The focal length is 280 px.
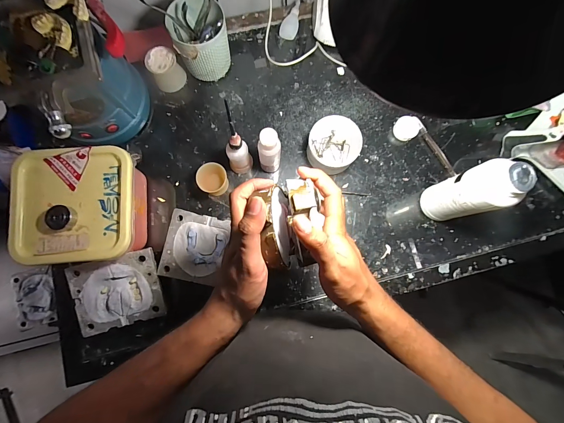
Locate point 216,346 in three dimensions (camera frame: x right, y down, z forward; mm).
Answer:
(-64, 131, 274)

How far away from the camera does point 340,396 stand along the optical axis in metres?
0.211

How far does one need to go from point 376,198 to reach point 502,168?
0.681ft

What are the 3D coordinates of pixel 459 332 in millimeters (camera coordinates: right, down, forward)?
(780, 533, 1238)

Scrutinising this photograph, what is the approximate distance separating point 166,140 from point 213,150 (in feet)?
0.308

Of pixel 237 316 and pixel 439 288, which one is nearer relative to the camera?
pixel 237 316

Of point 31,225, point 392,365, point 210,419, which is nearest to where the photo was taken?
point 210,419

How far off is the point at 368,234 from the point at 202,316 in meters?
0.352

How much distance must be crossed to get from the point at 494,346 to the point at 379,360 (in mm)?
1370

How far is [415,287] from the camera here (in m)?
0.523

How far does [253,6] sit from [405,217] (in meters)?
0.552

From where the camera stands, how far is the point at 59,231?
16.37 inches

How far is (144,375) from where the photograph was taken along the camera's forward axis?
0.267 m

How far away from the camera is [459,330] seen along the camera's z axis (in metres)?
1.239

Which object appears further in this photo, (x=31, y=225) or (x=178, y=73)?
(x=178, y=73)

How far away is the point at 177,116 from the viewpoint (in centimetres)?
55.6

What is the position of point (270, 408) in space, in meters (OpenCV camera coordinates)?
(-0.008, 0.133, 0.190)

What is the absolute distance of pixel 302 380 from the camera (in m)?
0.219

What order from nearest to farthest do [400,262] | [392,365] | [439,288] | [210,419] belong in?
[210,419] → [392,365] → [400,262] → [439,288]

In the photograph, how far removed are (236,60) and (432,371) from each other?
60.4 centimetres

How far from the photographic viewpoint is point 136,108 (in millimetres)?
509

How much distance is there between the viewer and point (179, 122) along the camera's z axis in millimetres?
554
